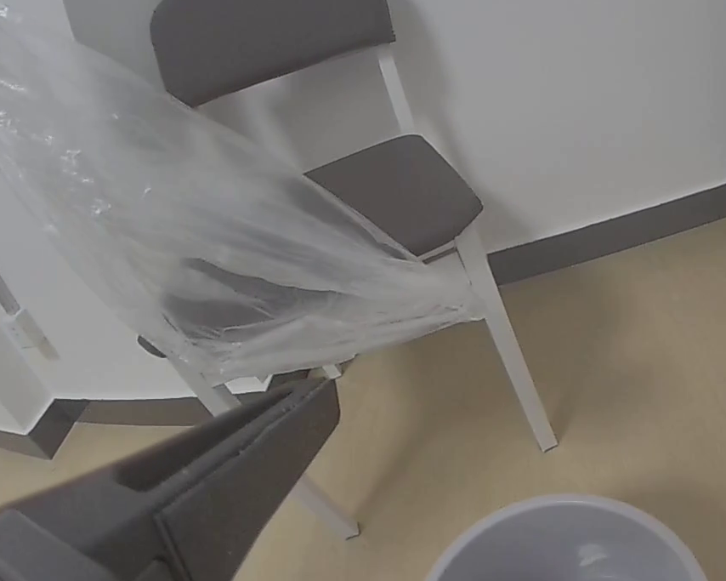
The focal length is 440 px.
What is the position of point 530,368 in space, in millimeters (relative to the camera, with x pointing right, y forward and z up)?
(294, 776, -153)

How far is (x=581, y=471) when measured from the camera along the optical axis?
22.99 inches

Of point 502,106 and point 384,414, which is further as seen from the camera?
point 384,414

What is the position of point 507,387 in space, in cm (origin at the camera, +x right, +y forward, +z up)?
(24.6, 77.1, -18.1)

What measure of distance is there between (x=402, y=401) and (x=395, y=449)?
4.17 inches

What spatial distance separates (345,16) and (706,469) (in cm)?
85.2

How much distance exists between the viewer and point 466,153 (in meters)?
0.833

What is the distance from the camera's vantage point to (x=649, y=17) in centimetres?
56.9

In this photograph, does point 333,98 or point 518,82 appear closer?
point 518,82

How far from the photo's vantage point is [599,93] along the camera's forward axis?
685 mm

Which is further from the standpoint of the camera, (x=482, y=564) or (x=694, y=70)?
(x=694, y=70)

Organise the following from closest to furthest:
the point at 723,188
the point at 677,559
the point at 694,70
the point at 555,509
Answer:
the point at 677,559 → the point at 555,509 → the point at 694,70 → the point at 723,188

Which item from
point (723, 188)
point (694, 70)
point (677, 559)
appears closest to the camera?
point (677, 559)

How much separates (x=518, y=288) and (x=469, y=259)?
55.7 cm

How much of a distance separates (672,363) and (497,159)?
1.681 feet

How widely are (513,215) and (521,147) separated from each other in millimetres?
157

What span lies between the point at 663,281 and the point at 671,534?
0.636 metres

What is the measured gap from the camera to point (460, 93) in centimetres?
76.0

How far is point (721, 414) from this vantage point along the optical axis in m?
0.507

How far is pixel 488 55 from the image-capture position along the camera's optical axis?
702 mm

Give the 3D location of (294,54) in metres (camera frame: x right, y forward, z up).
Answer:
(-0.127, 0.640, 0.352)

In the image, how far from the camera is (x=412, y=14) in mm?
693

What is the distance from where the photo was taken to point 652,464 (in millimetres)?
527
